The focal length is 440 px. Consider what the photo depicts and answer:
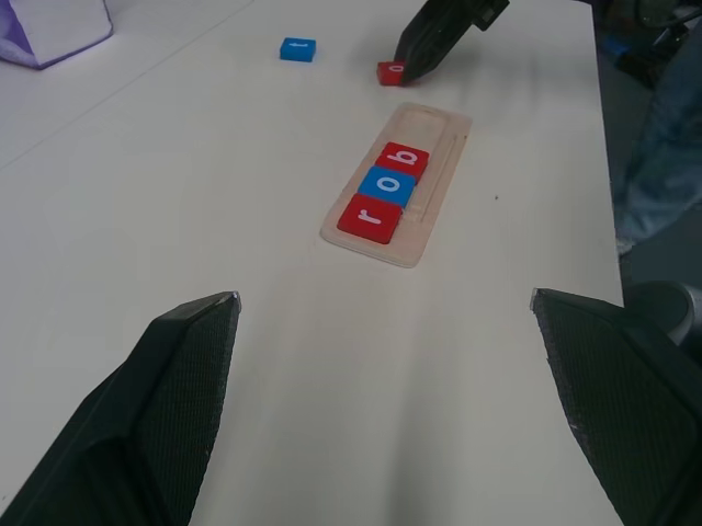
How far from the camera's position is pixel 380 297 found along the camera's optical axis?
237 millimetres

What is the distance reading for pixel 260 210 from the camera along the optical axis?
0.916 feet

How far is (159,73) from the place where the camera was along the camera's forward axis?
0.404m

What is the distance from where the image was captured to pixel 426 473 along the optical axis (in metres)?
0.177

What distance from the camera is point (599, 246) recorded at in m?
0.276

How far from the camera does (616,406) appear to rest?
72mm

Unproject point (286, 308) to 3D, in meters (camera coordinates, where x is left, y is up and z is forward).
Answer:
(0.035, -0.023, 0.229)

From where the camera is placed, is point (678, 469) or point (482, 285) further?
point (482, 285)

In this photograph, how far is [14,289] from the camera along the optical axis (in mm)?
229

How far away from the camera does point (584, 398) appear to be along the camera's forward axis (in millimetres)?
82

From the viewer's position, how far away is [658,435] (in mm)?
63

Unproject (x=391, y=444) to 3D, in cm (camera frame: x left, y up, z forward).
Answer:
(-1.6, -7.7, 18.4)

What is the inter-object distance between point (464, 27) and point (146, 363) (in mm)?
389

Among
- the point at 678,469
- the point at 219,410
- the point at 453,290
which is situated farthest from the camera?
the point at 453,290

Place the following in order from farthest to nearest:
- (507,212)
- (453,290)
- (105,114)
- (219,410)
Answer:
(105,114)
(507,212)
(453,290)
(219,410)

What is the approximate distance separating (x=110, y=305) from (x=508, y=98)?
36.7cm

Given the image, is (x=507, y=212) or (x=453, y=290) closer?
(x=453, y=290)

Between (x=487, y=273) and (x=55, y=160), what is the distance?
30.9 cm

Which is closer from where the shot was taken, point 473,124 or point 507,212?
point 507,212

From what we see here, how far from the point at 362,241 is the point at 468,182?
10.2 centimetres

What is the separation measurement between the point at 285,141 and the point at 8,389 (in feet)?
0.759

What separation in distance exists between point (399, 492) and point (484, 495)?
34 millimetres

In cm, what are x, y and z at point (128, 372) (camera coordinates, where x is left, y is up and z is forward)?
(3.4, -1.7, 6.6)
